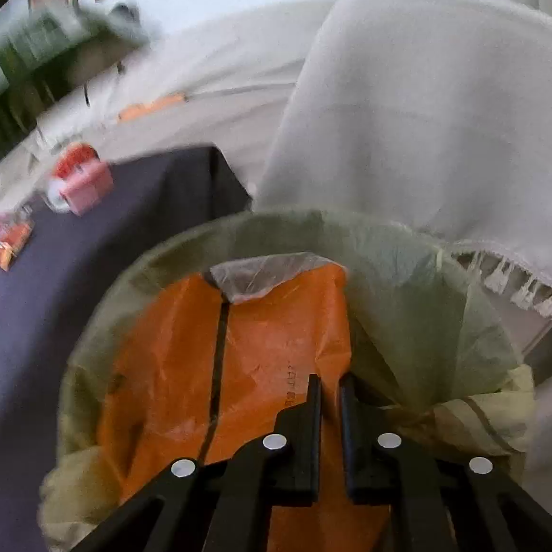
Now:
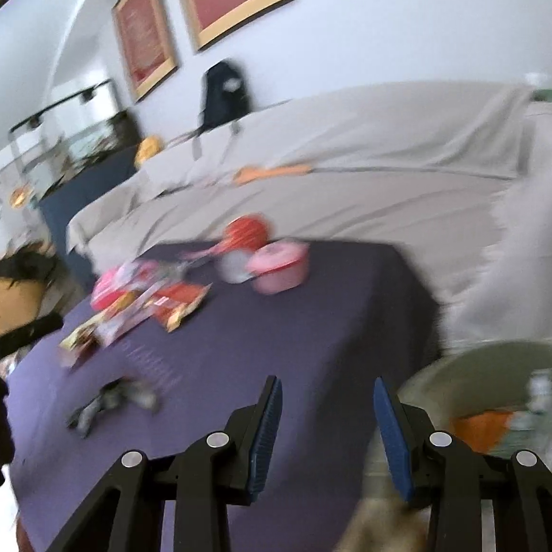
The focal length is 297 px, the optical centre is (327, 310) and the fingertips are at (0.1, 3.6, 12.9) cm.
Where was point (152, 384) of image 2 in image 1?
out of view
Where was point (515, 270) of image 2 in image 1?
[298, 128]
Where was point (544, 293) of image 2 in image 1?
[341, 154]
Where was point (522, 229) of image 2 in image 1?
[304, 73]
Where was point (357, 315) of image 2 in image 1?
[121, 216]
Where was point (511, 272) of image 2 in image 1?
[293, 132]
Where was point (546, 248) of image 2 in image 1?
[334, 93]
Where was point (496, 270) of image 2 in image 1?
[279, 134]
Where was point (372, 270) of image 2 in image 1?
[160, 174]
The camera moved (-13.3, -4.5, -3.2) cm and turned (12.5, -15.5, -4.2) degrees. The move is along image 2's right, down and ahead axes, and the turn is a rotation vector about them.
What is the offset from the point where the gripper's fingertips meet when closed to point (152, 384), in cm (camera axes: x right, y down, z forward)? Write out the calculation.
In image 1: out of view, so can't triangulate
Estimated depth ≈ 25.2 cm
Right of the camera ≈ -17.4 cm
Down from the camera ≈ 7.4 cm
Offset = (right, down, depth) - fingertips = (-17.4, 7.4, 25.2) - (0.1, 3.6, 12.9) = (-17.5, 3.8, 12.3) cm
Between the fingers? no
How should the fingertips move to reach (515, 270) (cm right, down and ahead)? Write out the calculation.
In image 1: (298, 128)
Lens distortion: too large to triangulate
Estimated depth ≈ 22.8 cm
Right of the camera ≈ 17.1 cm
Down from the camera ≈ -3.7 cm
Offset = (right, down, depth) - fingertips = (17.1, -3.7, 22.8) - (0.1, 3.6, 12.9) = (17.0, -7.3, 9.9) cm
Between the fingers? no
